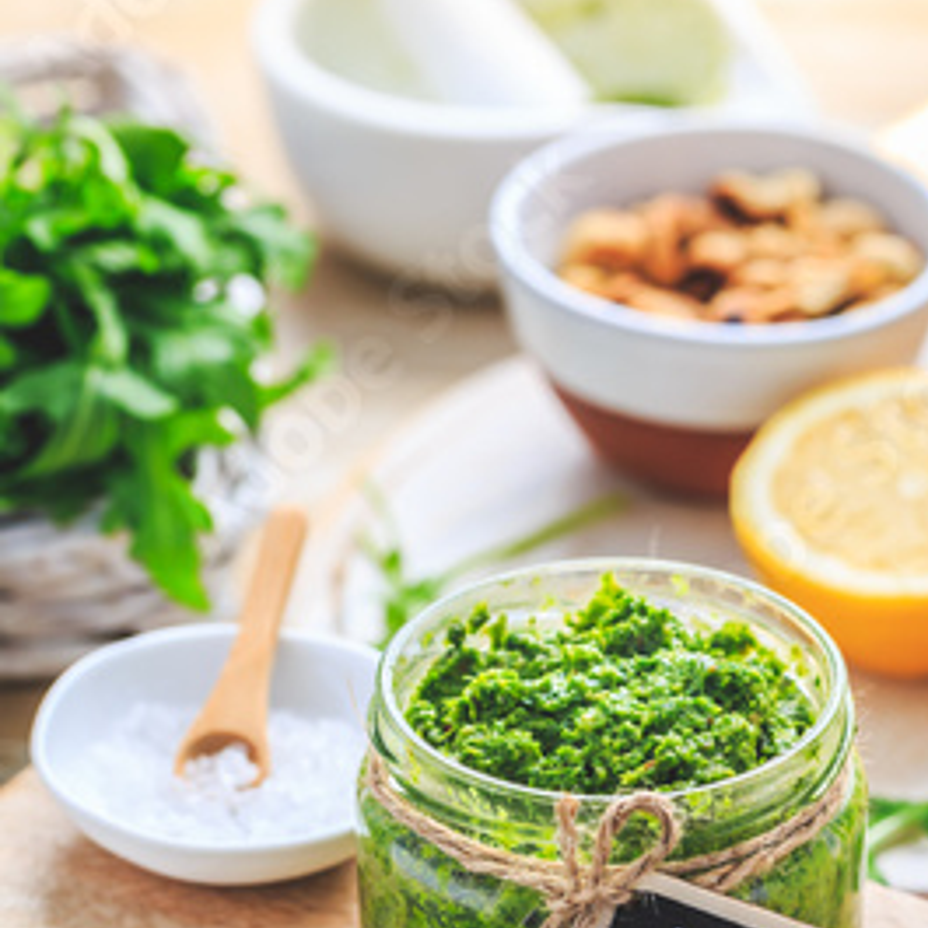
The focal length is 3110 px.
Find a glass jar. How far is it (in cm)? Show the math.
Position in the image: (495, 919)
Opposite edges: (362, 908), (845, 677)
Apparent span = √((845 − 362)² + (908 − 677)²) = 535 px
Actual span ≈ 8.3 cm
Distance from the camera = focal length × actual span / apparent span = 3110 × 8.3 / 535 = 48.2 cm
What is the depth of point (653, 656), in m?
0.489
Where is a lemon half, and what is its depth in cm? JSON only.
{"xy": [915, 516], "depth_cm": 63.6}
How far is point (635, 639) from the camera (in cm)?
49.4
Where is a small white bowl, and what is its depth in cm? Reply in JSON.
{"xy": [695, 362], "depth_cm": 65.9}
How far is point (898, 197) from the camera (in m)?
0.712
